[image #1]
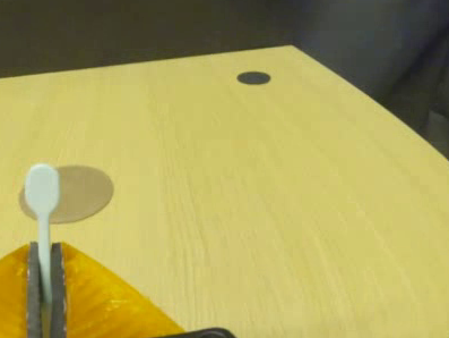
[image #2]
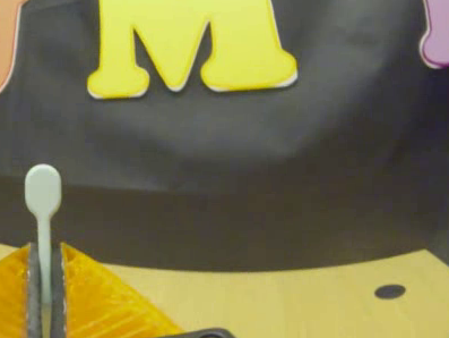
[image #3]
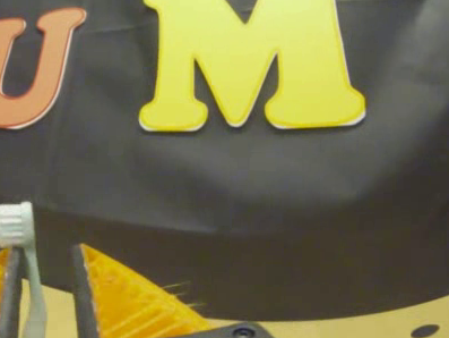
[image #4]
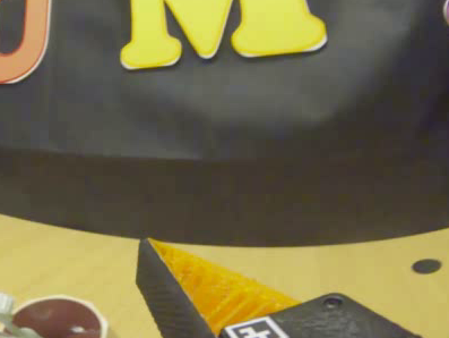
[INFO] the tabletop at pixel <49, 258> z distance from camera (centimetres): 50.3
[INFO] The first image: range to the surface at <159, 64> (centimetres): 59.4
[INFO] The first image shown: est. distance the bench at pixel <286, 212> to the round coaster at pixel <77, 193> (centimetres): 17.6
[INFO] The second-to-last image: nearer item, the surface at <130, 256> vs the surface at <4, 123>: surface at <130, 256>
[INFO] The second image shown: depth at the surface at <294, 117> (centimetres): 54.6
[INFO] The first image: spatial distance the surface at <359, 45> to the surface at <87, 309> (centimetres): 73.9
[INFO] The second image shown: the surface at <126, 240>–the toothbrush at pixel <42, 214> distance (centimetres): 48.3
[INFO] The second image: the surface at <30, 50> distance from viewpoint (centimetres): 59.1
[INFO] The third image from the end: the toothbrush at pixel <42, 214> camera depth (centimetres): 13.0
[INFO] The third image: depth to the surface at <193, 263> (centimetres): 52.6
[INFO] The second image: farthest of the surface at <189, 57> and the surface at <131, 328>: surface at <189, 57>
